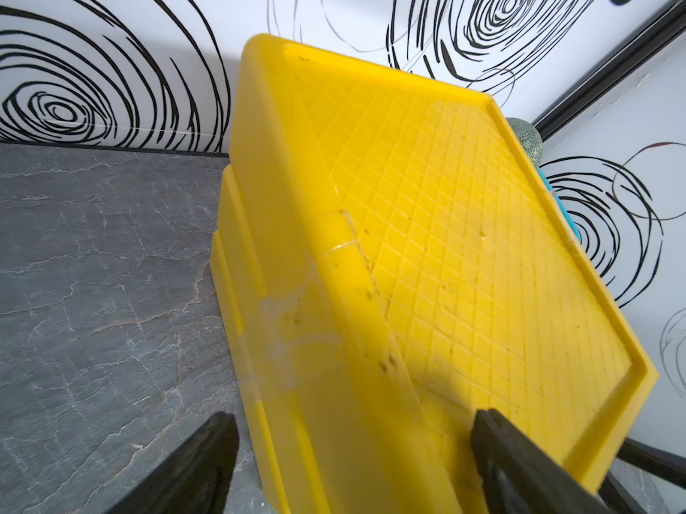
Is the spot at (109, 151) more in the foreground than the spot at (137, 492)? No
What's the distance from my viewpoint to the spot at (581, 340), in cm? 14.6 cm
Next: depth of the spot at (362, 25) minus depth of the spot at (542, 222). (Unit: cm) 13.6 cm
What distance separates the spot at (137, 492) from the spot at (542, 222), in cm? 21.8 cm
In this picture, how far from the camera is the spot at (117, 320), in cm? 24.8 cm
